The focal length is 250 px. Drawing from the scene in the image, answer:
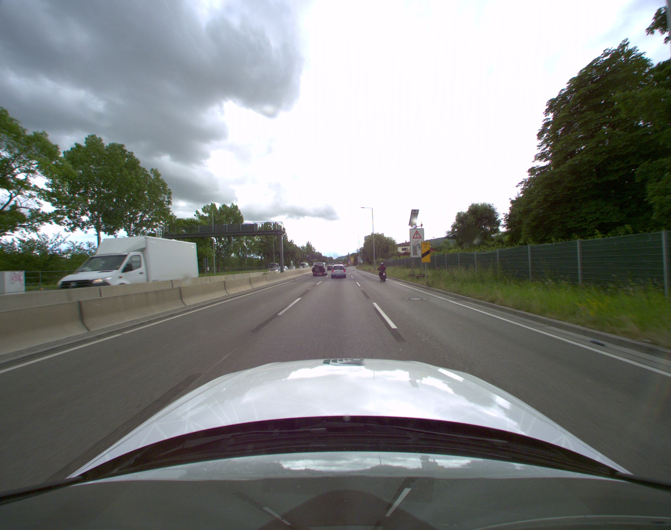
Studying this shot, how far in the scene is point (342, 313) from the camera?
25.8 feet

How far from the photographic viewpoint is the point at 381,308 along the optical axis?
8.60 metres

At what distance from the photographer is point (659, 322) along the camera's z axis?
475cm

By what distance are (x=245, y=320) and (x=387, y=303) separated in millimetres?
5164

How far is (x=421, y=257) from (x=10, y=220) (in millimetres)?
34381

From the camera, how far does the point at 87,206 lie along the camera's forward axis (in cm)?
2773

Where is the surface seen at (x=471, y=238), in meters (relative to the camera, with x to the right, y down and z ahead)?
(16.49, -3.15, 31.57)

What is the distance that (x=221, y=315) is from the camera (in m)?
7.95

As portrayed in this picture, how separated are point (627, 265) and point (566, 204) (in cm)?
917

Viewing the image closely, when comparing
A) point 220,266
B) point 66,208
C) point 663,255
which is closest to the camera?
point 663,255

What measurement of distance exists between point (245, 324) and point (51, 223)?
31.6 m

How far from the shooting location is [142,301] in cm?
756

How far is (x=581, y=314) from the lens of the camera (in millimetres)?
5866

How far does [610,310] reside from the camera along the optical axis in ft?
18.9

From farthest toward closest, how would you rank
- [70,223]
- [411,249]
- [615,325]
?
1. [70,223]
2. [411,249]
3. [615,325]

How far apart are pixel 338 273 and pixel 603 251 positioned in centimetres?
2192

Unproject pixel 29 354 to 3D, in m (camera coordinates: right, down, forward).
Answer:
(-5.37, 1.55, 4.33)

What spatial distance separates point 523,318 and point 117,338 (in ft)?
32.7

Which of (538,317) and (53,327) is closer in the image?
(53,327)

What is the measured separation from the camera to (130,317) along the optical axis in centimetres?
701

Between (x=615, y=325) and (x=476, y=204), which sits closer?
(x=615, y=325)

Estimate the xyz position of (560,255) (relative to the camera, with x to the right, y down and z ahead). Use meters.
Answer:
(9.11, -0.32, 10.37)

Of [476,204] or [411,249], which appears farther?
[476,204]
